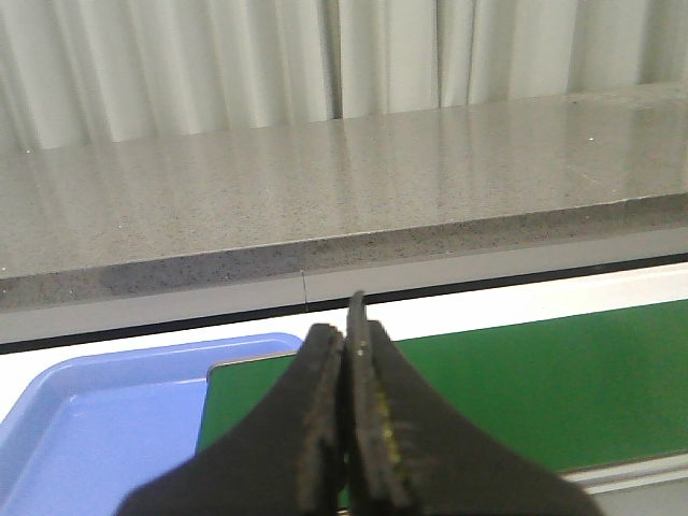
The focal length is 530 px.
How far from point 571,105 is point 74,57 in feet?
3.374

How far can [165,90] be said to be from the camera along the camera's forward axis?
1.140 m

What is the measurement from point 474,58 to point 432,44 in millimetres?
104

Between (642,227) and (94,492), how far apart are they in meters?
0.624

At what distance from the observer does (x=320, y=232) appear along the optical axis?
61.1 centimetres

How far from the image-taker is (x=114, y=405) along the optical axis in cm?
50.5

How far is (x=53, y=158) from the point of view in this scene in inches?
42.01

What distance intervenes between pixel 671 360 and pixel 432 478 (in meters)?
0.410

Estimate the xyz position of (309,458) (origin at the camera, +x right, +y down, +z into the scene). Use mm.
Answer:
(-5, 29, 69)

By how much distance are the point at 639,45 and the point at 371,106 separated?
2.016ft

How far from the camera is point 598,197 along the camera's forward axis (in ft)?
2.064

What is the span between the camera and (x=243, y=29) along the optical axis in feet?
3.598

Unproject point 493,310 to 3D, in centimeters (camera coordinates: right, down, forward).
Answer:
(16.9, 8.6, 60.1)

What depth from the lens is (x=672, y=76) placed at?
1259mm

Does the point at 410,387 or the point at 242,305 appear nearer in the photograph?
the point at 410,387

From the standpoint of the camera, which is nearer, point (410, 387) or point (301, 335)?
point (410, 387)

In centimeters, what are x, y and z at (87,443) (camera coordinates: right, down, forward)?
(-22.4, 18.2, 46.2)

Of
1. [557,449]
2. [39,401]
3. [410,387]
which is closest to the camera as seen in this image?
[410,387]

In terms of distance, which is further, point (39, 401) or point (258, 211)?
point (258, 211)

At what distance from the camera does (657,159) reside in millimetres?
730

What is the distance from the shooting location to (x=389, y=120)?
1.146 meters

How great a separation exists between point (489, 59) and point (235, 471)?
1.243m

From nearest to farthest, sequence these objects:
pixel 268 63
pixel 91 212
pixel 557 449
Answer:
1. pixel 557 449
2. pixel 91 212
3. pixel 268 63
